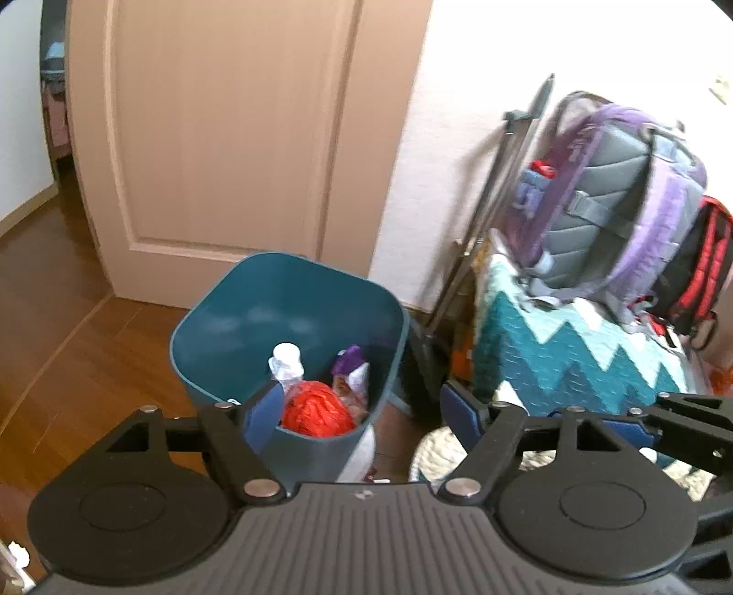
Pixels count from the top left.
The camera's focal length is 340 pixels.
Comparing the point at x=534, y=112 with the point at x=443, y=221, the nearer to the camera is the point at x=534, y=112.
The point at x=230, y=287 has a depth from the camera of 0.417 m.
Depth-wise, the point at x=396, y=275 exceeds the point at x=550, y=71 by 0.453 m.
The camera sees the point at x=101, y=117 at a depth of 0.514 m.
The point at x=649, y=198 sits 0.388 m from the camera.
